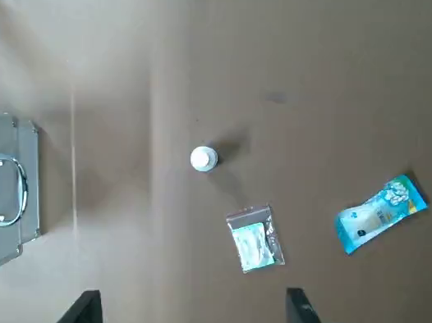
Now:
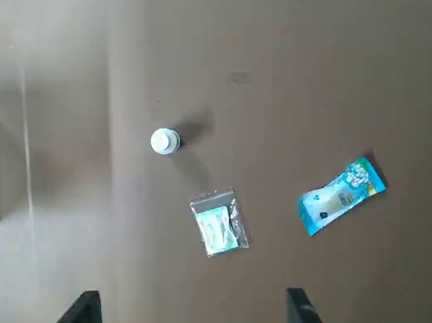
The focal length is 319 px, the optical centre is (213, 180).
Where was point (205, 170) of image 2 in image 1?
[242, 187]
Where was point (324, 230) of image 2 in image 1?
[362, 248]
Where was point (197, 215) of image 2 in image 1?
[233, 231]
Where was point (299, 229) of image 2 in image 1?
[336, 246]
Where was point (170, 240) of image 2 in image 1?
[206, 255]
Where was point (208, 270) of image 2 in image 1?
[242, 285]
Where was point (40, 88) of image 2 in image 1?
[88, 109]
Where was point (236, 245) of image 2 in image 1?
[272, 262]
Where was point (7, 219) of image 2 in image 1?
[54, 231]
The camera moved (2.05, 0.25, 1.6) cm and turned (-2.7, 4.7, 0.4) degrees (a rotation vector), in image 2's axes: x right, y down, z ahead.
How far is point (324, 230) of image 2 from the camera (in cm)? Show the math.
Same point in image 1: (362, 248)
Lens distortion: small
Corrected for the turn = (362, 248) rotated by (2.7, -4.7, -0.4) degrees = (331, 230)
Shift in x = 331 - 324 = 7 px, too small to triangulate
Estimated depth ≈ 64.4 cm
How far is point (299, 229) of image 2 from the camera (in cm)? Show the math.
Same point in image 1: (336, 246)
Lens distortion: small
Corrected for the turn = (336, 246) rotated by (2.7, -4.7, -0.4) degrees = (306, 228)
Shift in x = 306 - 299 = 7 px, too small to triangulate
Estimated depth ≈ 64.4 cm
